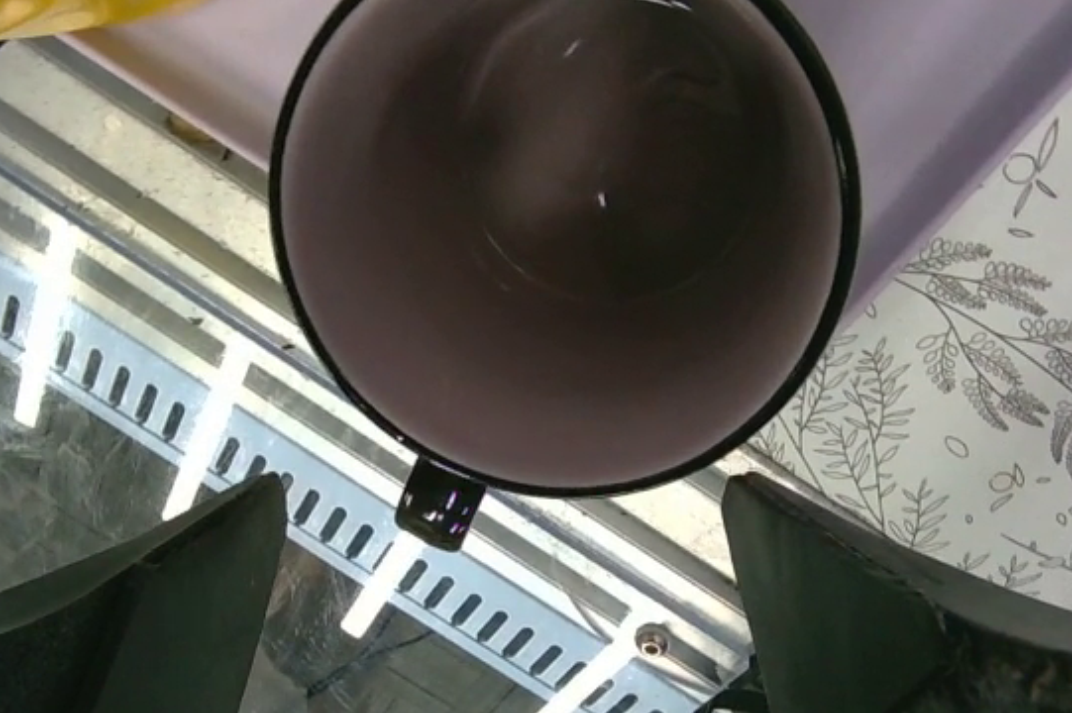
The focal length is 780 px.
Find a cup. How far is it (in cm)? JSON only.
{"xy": [565, 171], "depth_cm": 18.4}
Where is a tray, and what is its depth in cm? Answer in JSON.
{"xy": [952, 22], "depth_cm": 16.1}
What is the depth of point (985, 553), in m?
0.218
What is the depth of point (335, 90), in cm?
12.0
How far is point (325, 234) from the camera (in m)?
0.133
